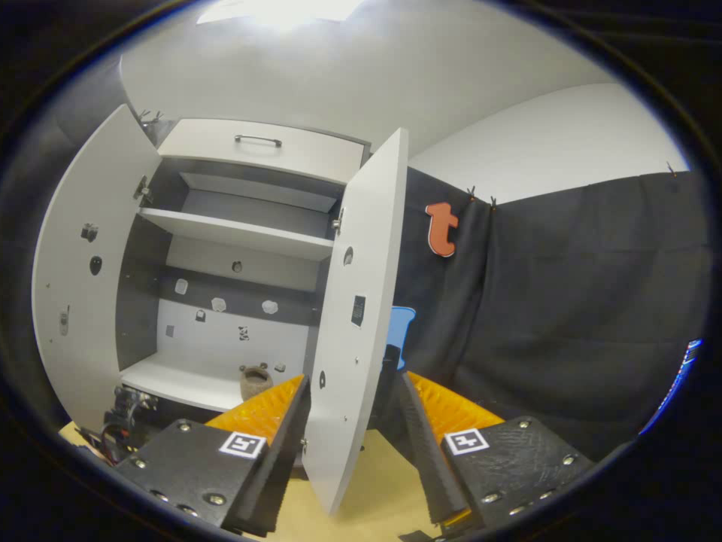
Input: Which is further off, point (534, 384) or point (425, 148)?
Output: point (425, 148)
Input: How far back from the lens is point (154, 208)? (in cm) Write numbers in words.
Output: forty-four centimetres
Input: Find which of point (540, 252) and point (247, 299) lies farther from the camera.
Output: point (540, 252)
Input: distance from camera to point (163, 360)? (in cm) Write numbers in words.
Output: fifty-one centimetres
